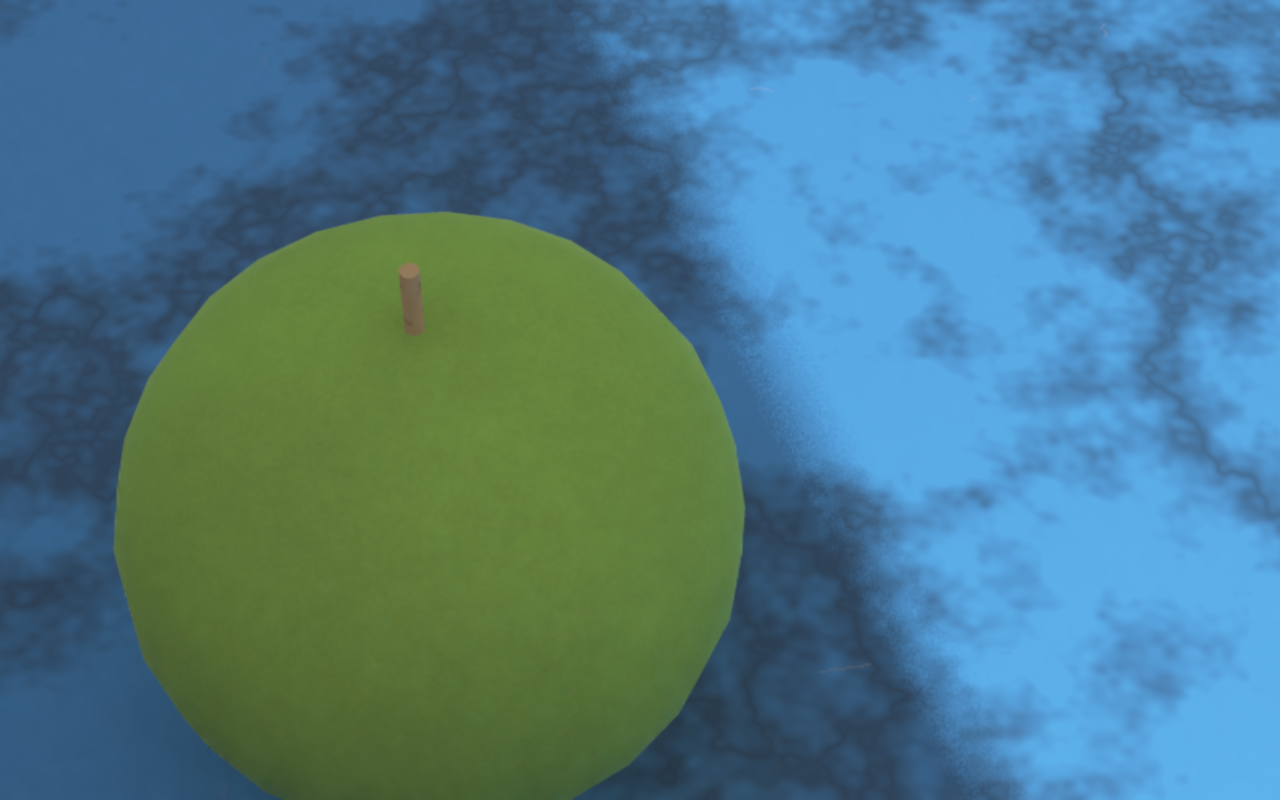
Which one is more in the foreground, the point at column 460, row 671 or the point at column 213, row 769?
The point at column 460, row 671

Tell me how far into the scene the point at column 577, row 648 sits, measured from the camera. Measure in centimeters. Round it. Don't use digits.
Twenty-nine centimetres

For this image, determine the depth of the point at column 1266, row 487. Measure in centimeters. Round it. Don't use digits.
Thirty-eight centimetres

